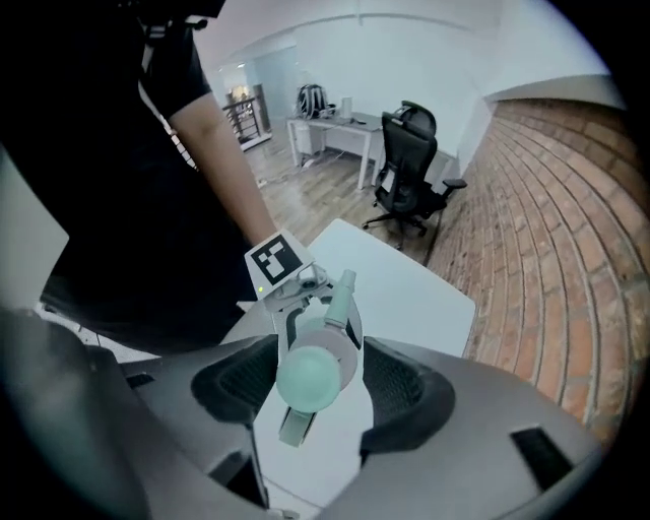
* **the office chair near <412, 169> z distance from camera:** 807 mm
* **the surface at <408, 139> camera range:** 683 mm
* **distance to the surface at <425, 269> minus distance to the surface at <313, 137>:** -1650 mm
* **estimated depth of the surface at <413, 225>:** 1378 mm
